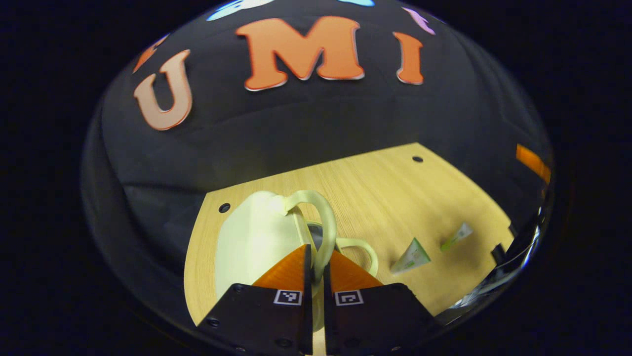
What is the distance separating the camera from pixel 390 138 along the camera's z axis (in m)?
0.542

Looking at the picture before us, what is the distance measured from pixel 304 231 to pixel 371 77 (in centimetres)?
52.3

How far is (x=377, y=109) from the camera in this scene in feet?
1.515

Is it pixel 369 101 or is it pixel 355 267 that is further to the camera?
pixel 369 101

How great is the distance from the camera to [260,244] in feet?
0.438

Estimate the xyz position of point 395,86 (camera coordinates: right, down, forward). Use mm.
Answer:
(269, -358, 387)

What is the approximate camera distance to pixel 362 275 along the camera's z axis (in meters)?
0.082

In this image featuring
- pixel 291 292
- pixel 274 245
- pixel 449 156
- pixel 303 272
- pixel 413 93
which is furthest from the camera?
pixel 449 156

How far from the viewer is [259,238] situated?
0.140 metres

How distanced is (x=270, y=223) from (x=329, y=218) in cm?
7.3

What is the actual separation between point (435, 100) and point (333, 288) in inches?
26.88

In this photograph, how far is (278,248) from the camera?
12.9 centimetres

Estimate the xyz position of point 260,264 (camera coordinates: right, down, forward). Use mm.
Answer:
(-49, 85, 117)

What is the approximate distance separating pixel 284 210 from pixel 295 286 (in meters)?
0.098

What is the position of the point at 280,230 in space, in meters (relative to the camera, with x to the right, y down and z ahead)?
(-0.034, 0.055, 0.146)

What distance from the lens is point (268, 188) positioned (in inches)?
20.69

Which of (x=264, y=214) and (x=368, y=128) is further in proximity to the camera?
(x=368, y=128)

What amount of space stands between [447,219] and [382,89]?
1.585ft

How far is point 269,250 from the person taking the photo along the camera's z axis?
0.418ft

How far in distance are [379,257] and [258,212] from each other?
0.264 m

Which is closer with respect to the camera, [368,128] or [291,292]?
[291,292]

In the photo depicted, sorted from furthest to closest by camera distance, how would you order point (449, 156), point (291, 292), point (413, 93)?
point (449, 156), point (413, 93), point (291, 292)

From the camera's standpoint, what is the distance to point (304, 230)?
0.149m
